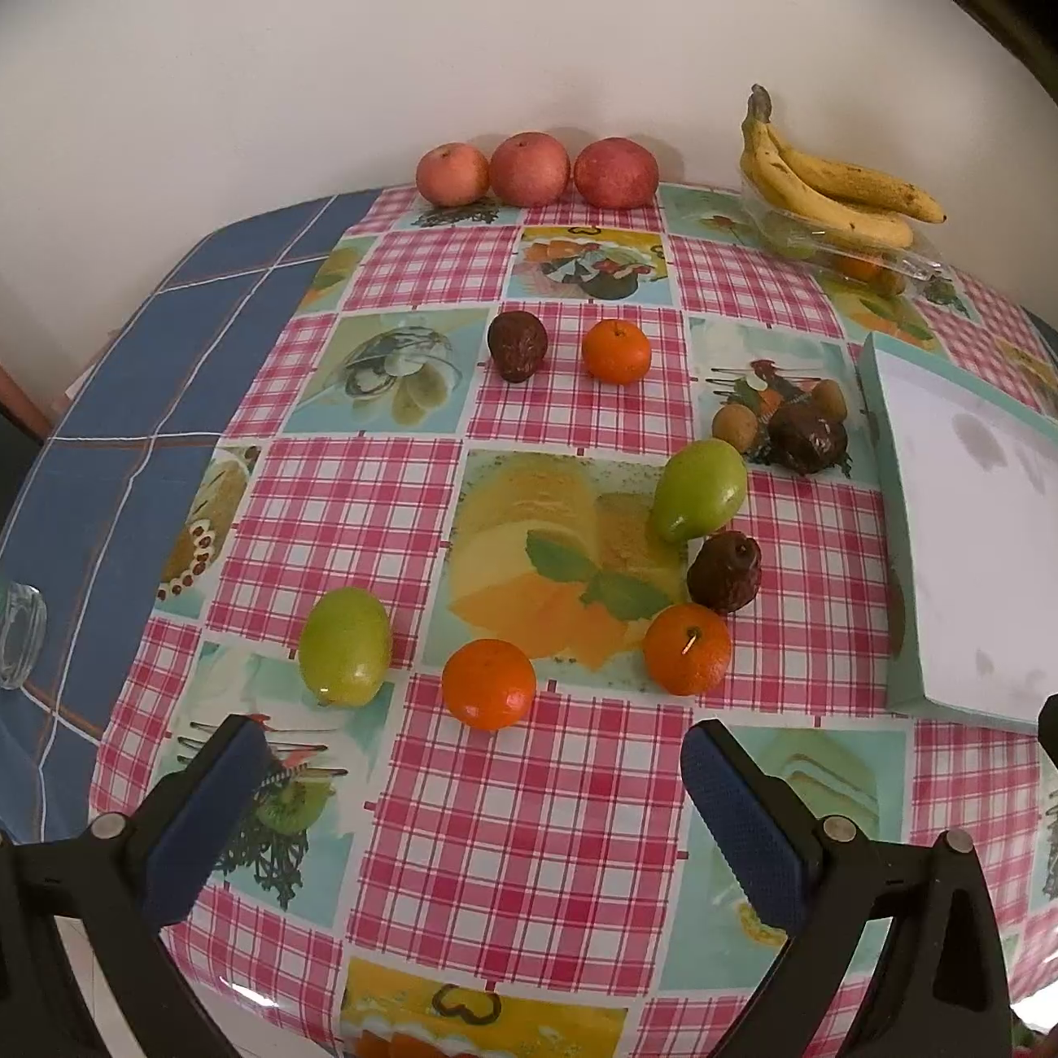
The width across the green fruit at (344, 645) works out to 39 mm.
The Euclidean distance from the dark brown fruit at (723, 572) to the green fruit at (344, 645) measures 146 mm.
